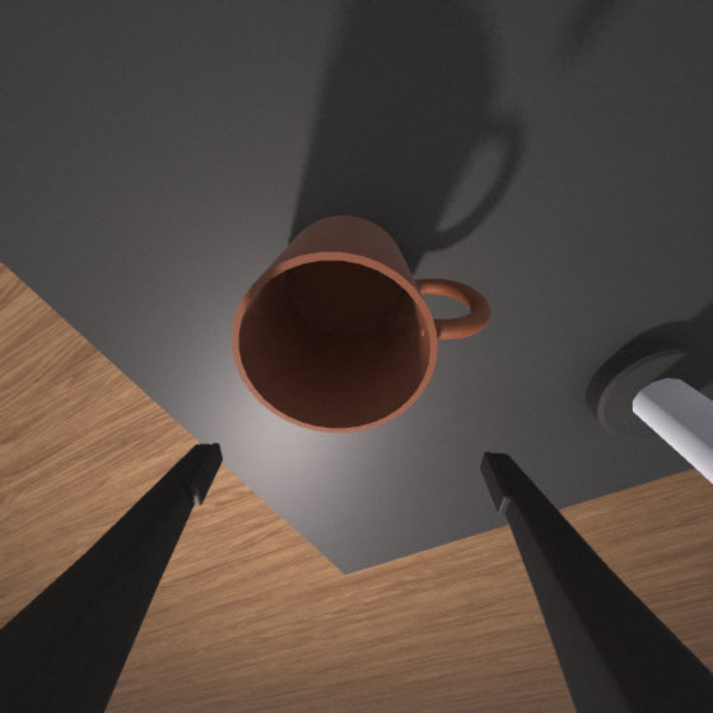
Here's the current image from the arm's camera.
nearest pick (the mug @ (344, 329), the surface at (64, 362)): The mug @ (344, 329).
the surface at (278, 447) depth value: 32.1 cm.
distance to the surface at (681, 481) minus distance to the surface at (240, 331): 111.9 cm.
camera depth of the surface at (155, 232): 22.3 cm.
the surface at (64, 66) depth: 18.0 cm.
